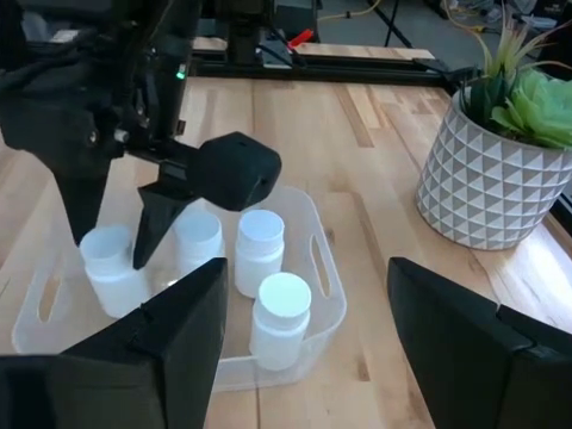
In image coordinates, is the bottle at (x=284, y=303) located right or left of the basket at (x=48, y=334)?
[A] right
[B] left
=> A
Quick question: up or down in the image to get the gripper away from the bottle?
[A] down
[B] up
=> B
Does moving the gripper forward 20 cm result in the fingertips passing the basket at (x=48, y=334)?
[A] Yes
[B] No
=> A
